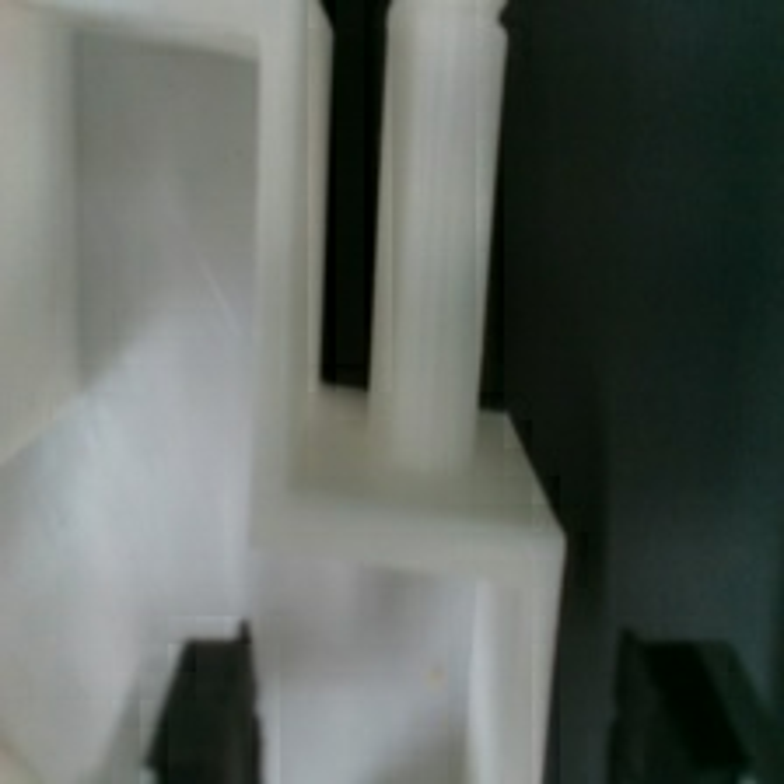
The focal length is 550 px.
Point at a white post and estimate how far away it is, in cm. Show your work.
Pixel: (439, 215)
Edge pixels: (381, 232), (489, 237)
Size in the image = sqrt((489 - 381)^2 + (237 - 232)^2) = 108 px
Real size ≈ 1.4 cm
Distance = focal length * real size / size in the image = 550 * 1.4 / 108 = 7.1 cm
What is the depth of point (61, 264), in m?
0.078
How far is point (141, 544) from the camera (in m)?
0.088
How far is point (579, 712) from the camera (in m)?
0.097
